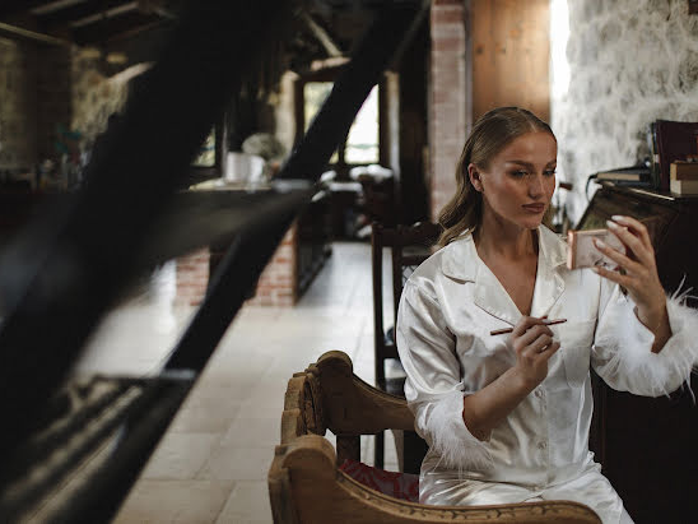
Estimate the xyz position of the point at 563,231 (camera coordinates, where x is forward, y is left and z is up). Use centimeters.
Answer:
(408, -116, 16)

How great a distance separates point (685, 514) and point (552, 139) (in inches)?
49.2

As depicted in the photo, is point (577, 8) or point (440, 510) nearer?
point (440, 510)

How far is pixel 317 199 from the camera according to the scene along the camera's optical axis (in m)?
8.07

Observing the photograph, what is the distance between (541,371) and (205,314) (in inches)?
25.6

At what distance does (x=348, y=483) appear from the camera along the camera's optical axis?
99 centimetres

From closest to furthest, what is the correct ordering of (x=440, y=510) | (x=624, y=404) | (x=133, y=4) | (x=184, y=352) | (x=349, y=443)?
(x=184, y=352) < (x=440, y=510) < (x=349, y=443) < (x=624, y=404) < (x=133, y=4)

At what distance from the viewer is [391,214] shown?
1066 centimetres

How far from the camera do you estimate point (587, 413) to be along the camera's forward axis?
1446 millimetres

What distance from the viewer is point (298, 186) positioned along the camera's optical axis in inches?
29.6

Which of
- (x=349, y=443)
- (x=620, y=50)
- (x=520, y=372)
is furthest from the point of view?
(x=620, y=50)

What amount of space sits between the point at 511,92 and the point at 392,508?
400cm

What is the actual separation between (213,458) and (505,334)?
2117 millimetres

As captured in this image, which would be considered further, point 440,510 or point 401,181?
point 401,181

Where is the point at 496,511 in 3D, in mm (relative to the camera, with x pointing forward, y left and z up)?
(1012, -197, -334)

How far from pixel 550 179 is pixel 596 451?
3.28 ft

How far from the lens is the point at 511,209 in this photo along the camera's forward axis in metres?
1.44

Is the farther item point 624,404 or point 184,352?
point 624,404

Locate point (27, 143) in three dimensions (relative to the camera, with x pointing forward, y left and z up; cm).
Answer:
(1047, 449, 165)

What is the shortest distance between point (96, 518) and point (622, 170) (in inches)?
103

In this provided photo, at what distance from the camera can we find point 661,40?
275cm

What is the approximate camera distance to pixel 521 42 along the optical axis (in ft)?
15.1

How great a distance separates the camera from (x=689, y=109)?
251 cm
